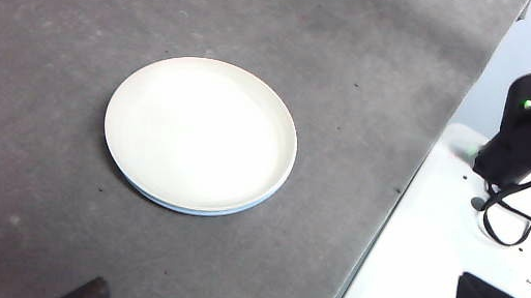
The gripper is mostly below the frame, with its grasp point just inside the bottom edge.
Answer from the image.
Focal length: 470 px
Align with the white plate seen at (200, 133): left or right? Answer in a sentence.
Aligning the TCP with the white plate seen at (200, 133) requires a shift to the left.
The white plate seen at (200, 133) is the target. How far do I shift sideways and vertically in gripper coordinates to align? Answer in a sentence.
The alignment correction needed for the white plate seen at (200, 133) in the gripper's own frame is 9.7 cm left and 7.0 cm down.
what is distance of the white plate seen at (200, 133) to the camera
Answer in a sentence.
The camera is separated from the white plate seen at (200, 133) by 52.9 cm.
